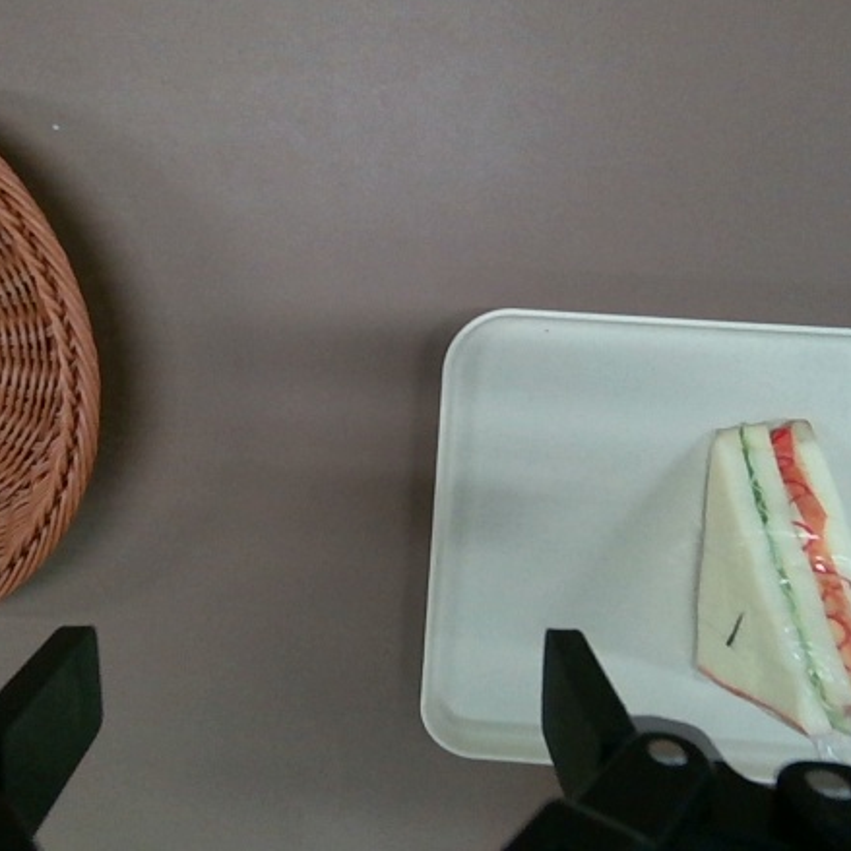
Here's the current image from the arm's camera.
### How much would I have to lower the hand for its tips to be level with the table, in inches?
The tool tip's height over the table is 9.8 inches.

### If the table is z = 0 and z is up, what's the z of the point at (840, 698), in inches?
The point at (840, 698) is 4.0 inches above the table.

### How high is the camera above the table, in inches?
The lens's height over the table is 15.5 inches.

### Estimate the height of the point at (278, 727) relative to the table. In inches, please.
Relative to the table, the height of the point at (278, 727) is 0.0 inches.

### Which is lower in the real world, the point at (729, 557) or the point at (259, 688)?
Of the point at (729, 557) and the point at (259, 688), the point at (259, 688) is lower.

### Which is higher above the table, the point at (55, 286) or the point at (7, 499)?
The one that's higher is the point at (55, 286).

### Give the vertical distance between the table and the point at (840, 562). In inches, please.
Relative to the table, the height of the point at (840, 562) is 2.3 inches.

